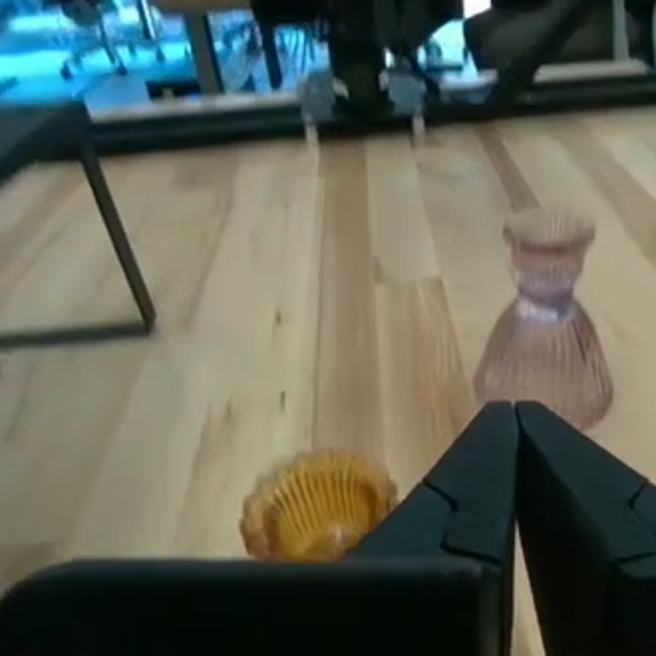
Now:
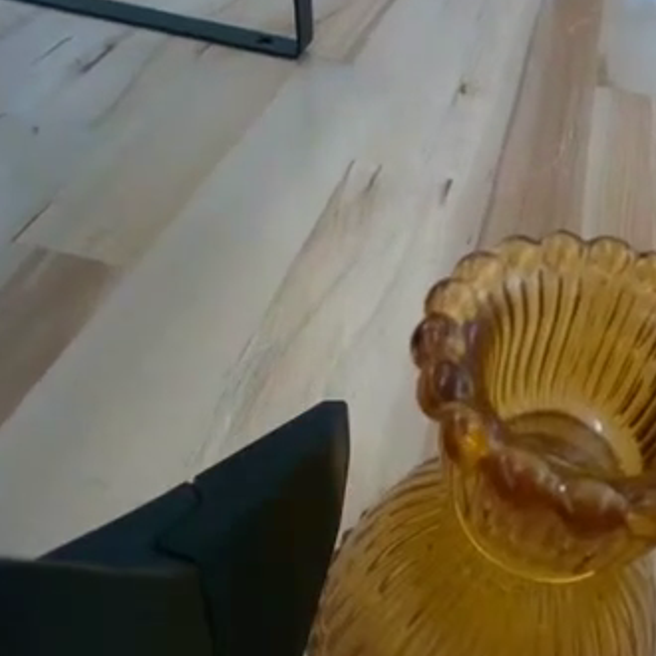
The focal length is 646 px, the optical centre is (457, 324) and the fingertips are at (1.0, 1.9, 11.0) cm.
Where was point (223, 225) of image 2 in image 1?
[130, 480]
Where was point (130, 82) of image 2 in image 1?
[22, 397]
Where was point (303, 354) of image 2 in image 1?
[214, 546]
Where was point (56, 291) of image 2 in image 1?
[20, 569]
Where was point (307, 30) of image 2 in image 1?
[149, 310]
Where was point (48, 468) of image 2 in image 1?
out of view
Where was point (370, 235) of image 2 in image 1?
[237, 450]
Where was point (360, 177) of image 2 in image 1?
[219, 411]
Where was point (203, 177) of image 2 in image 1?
[104, 452]
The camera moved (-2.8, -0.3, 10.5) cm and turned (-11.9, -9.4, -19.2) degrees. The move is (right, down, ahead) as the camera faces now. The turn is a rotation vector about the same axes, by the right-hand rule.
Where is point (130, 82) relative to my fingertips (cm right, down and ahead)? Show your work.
Match in image 1: (22, 397)
Lens distortion: small
Without the rotation = (22, 397) rotated by (11.9, 9.4, 19.2) degrees = (175, 144)
Shift in y = 144 - 82 = 62 px
Pixels from centre = 144 - 324 = -180 px
Depth = (focal length * move down - pixels from centre * move ahead) / shift = (646 * (-0.3) - (-180) * 10.5) / 62 = (-193.8 - (-1890)) / 62 = 1696.2 / 62 = 27.4 cm
Right of the camera: about -14.0 cm
Down from the camera: about -10.4 cm
From the fingertips = (right, down, depth) - fingertips = (-14.0, -10.4, 27.4) - (1.0, 1.9, 11.0) = (-15.0, -12.3, 16.4) cm
Between the fingers? no
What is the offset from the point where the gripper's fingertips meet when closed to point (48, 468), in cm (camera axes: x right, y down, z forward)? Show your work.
Match in image 1: out of view, so can't triangulate
Depth: about 15.1 cm
Right of the camera = (x - centre x) * depth / focal length = (48 - 457) * 15.1 / 646 = -9.6 cm
Down from the camera = (y - centre y) * depth / focal length = (468 - 324) * 15.1 / 646 = 3.4 cm
From the fingertips = (right, down, depth) - fingertips = (-9.6, 3.4, 15.1) - (1.0, 1.9, 11.0) = (-10.6, 1.5, 4.1) cm
Between the fingers? no
